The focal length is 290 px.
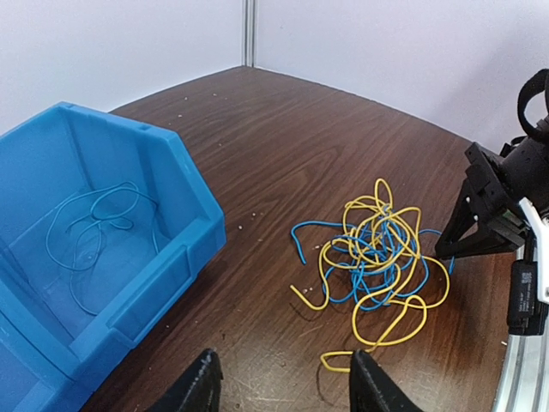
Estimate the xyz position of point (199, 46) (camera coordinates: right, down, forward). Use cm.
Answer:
(-20.2, -41.3, 61.0)

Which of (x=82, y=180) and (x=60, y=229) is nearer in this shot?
(x=60, y=229)

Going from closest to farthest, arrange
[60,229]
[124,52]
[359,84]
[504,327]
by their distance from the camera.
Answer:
[504,327] < [60,229] < [124,52] < [359,84]

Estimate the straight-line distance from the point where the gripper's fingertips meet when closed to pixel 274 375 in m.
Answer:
0.100

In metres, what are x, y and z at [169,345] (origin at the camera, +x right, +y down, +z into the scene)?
(-0.082, 0.095, 0.185)

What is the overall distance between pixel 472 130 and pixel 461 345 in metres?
0.508

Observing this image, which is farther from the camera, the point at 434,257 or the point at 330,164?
the point at 330,164

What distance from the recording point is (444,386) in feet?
0.541

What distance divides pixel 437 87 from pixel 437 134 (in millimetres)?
131

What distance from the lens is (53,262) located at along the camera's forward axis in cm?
22.1

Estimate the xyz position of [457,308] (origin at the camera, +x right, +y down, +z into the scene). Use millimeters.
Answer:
(156, 83, 215)

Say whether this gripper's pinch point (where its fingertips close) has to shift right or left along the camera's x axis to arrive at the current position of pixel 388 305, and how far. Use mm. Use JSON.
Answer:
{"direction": "right", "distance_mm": 86}

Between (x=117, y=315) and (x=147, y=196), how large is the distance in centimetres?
11.4

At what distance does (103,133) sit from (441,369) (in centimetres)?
33.7

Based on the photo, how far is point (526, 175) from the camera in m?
0.158

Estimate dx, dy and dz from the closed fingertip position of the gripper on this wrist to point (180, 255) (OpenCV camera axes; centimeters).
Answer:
(-6.8, -2.6, 8.8)

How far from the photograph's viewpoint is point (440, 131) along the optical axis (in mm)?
487

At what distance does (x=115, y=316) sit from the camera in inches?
5.59

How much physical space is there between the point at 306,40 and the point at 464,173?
50.0 centimetres

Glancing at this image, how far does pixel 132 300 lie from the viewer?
0.152 meters

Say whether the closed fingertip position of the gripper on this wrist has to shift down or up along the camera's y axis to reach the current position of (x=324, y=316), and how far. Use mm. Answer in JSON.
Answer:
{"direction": "down", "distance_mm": 25}

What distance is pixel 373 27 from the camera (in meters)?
0.521

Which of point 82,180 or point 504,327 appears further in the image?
point 82,180

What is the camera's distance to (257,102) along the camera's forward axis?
513 millimetres

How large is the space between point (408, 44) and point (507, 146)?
0.998 ft

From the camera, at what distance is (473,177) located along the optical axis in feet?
0.608

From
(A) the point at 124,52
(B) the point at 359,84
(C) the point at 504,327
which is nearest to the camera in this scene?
(C) the point at 504,327
